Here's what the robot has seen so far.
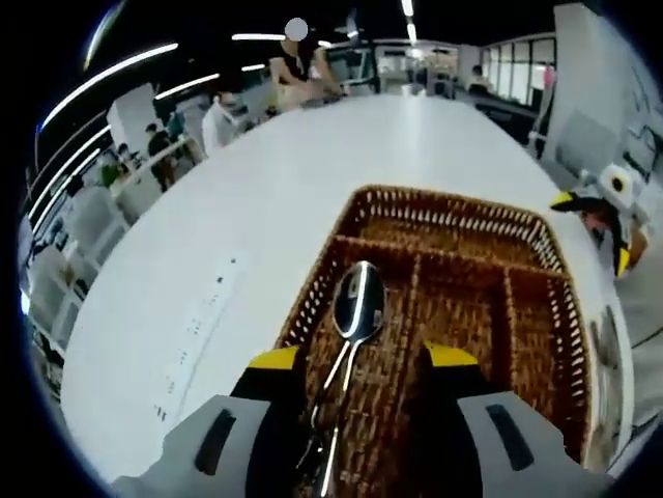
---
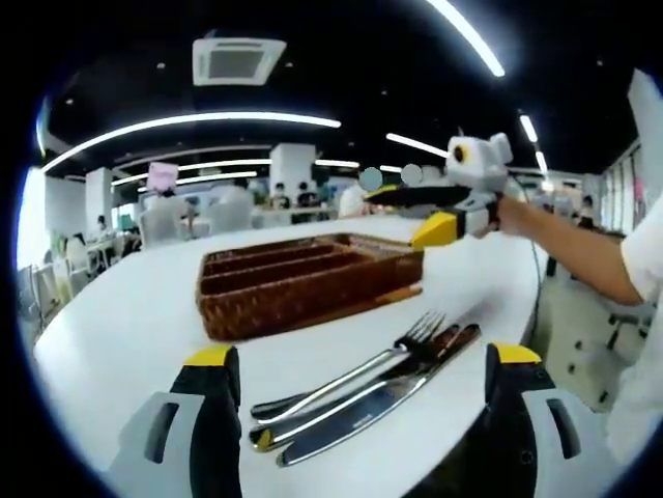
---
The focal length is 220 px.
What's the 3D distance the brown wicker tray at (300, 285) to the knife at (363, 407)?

Approx. 0.147 metres

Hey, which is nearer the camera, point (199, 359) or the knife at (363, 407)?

Point (199, 359)

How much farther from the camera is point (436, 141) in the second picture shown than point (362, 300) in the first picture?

3.721 metres

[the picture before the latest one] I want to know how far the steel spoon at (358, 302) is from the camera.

Approx. 0.166 metres

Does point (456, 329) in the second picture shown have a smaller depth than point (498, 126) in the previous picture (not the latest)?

Yes

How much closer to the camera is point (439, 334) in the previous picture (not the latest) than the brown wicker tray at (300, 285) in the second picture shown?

0.065 metres

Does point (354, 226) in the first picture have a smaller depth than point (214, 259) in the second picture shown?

Yes

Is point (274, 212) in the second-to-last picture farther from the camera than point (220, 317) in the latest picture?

Yes

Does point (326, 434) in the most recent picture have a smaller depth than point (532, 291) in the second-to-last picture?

Yes

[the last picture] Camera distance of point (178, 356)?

Approx. 0.153 metres

